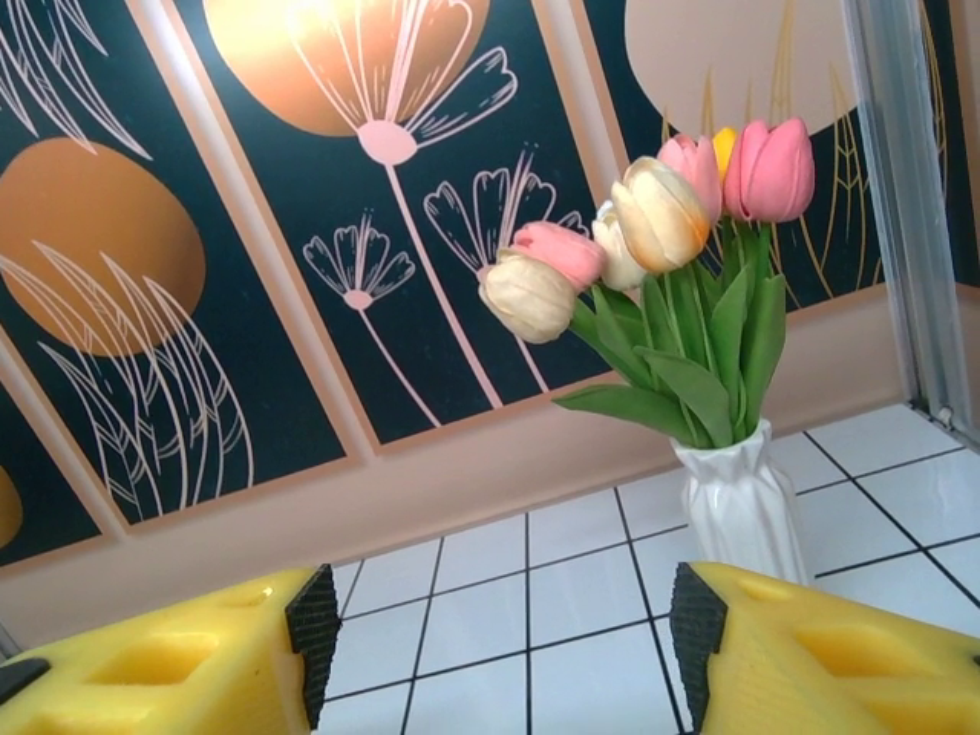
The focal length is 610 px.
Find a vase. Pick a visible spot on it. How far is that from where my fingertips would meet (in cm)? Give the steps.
Where the fingertips would meet: pixel (503, 597), depth ≈ 9.3 cm
Vase: pixel (740, 498), depth ≈ 31.3 cm
Forward = object depth - fingertip depth = 31.3 - 9.3 = 22.0 cm
Right of the fingertips ≈ 12.8 cm
Down from the fingertips ≈ 3.0 cm
Total distance = √(forward² + right² + down²) = √(22.0² + 12.8² + 3.0²) = 25.6 cm
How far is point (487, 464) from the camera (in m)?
0.694
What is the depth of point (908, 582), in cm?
41.0
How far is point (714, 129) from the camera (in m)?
0.565
